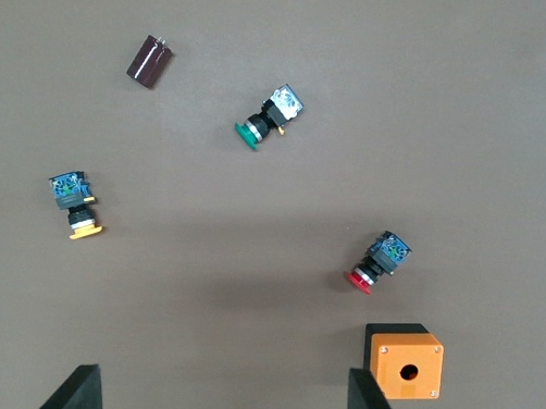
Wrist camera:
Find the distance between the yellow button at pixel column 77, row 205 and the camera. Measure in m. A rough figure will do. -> 0.49 meters.
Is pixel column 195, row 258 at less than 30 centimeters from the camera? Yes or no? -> No.
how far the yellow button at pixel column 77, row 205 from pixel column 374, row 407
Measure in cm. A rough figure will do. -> 46 centimeters.
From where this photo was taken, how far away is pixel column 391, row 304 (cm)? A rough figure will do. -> 55 centimeters.
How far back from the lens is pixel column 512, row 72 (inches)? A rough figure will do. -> 20 inches.
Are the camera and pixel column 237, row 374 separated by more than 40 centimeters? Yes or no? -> Yes.
